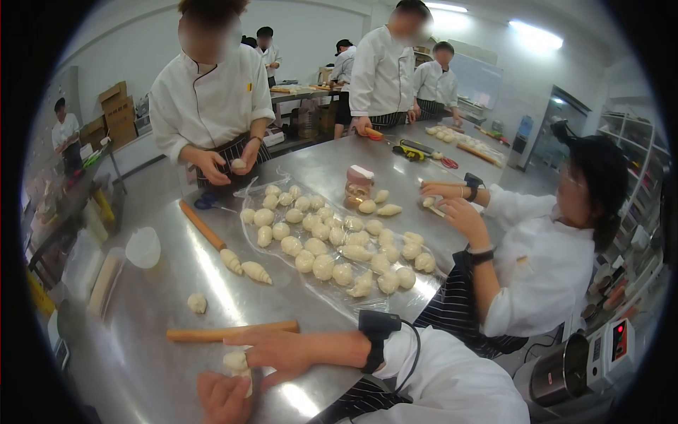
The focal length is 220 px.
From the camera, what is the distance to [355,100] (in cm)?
107.6

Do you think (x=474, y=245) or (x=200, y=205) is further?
(x=200, y=205)

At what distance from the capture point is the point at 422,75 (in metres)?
1.56

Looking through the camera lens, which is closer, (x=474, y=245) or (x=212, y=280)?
(x=212, y=280)

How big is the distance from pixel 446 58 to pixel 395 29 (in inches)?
30.89

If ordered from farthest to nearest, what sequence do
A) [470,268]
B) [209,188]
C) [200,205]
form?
1. [209,188]
2. [200,205]
3. [470,268]

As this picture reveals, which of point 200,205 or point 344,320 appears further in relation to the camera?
point 200,205

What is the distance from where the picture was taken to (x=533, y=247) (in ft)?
1.25

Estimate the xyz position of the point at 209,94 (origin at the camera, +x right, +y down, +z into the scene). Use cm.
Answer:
(-45.4, -39.4, 51.7)

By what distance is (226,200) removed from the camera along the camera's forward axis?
639 millimetres

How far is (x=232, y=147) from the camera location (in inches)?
26.47

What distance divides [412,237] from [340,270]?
228 mm

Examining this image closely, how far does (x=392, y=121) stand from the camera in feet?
4.14

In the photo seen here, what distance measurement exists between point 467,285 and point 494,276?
18.4 cm

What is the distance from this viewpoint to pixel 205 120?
555mm

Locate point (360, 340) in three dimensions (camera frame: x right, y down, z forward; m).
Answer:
(0.020, 0.207, 0.315)

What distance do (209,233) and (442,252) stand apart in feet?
2.14

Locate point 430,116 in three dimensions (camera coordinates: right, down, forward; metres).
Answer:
(0.808, -0.973, 1.854)

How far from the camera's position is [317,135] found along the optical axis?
2.49 m

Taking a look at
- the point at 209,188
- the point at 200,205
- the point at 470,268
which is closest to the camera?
the point at 470,268

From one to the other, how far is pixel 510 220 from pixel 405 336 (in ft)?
1.95

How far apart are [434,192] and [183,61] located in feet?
3.17

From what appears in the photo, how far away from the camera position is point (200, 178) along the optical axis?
0.70 metres
